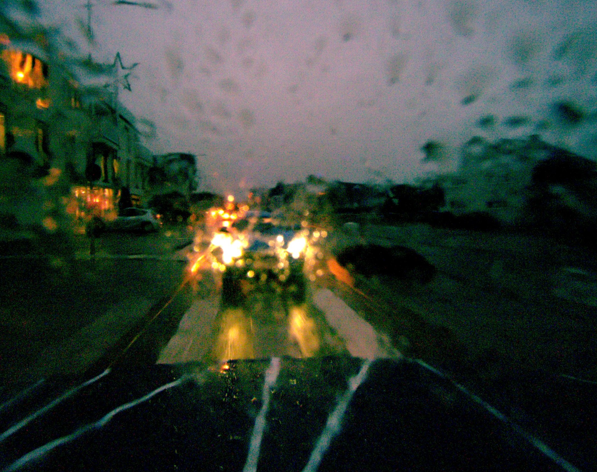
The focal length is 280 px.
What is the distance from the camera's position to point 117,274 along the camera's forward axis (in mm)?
6626

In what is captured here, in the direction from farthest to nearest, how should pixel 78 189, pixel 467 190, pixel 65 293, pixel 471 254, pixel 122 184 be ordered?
pixel 467 190
pixel 122 184
pixel 78 189
pixel 471 254
pixel 65 293

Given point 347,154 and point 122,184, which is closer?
point 347,154

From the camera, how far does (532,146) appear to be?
108 ft

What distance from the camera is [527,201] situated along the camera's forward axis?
28.9 m

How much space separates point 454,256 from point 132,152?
2805 centimetres

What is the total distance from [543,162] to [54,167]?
3880 centimetres

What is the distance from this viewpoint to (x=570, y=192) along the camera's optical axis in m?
30.3

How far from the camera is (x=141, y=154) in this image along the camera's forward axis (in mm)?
26592

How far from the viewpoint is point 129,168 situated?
995 inches

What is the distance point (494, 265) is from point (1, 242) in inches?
685

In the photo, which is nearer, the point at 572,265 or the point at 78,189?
the point at 572,265

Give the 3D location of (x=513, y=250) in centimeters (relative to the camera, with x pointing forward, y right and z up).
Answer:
(1043, 735, -46)

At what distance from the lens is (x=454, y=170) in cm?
3610

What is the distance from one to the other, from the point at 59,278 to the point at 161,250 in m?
4.37

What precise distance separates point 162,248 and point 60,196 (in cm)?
886

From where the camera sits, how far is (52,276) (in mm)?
6279

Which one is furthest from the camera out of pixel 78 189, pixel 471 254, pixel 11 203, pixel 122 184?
pixel 122 184

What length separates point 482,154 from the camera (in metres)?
32.7

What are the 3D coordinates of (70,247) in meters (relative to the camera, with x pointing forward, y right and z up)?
(10.31, -8.95, -0.47)

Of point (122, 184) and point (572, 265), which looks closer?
point (572, 265)

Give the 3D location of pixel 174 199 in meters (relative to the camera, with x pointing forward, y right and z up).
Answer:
(40.36, -18.72, 5.57)

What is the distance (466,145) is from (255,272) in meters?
36.6
